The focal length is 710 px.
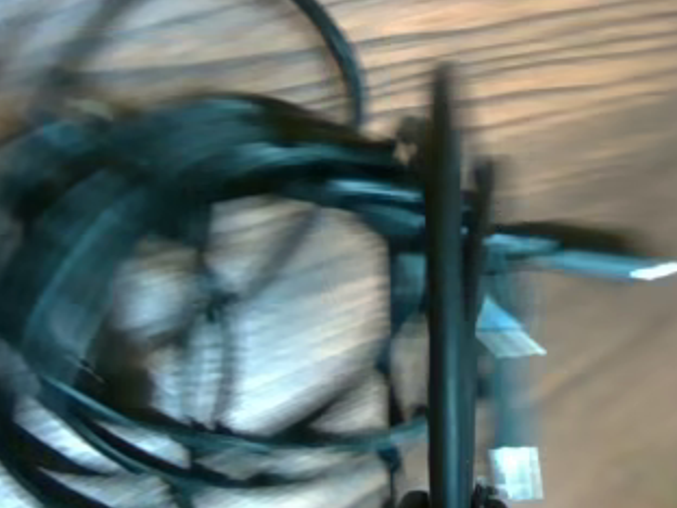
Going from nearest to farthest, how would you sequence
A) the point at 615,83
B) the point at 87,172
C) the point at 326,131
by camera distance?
the point at 87,172
the point at 326,131
the point at 615,83

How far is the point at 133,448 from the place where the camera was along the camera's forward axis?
22.1 centimetres

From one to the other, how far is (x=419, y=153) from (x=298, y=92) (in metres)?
0.045

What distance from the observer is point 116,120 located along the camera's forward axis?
0.186 metres

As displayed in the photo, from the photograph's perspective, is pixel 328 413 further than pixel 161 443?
Yes

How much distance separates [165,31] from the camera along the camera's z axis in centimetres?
18.3

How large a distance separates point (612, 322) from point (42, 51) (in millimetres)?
241

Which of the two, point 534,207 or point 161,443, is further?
point 534,207

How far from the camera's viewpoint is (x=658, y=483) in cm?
37.7

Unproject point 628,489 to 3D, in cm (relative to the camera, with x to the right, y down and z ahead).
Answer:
(16.0, 13.0, 36.4)

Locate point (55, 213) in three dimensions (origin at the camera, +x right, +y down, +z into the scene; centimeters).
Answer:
(-6.8, -1.0, 18.8)

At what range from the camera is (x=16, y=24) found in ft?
0.558

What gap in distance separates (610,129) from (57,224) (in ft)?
0.623

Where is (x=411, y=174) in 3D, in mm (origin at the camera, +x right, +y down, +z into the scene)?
(24, -25, 224)

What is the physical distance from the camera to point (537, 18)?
0.226 metres

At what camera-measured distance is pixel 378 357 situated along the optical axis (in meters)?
0.250

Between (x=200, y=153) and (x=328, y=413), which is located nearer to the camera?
(x=200, y=153)

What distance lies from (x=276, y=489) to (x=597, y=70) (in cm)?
18.8

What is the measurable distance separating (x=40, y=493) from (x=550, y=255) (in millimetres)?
188

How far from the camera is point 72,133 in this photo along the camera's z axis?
0.183m

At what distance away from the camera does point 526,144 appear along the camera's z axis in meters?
0.244

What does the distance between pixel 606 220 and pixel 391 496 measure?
0.465 ft

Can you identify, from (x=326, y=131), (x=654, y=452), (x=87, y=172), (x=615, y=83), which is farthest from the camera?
(x=654, y=452)
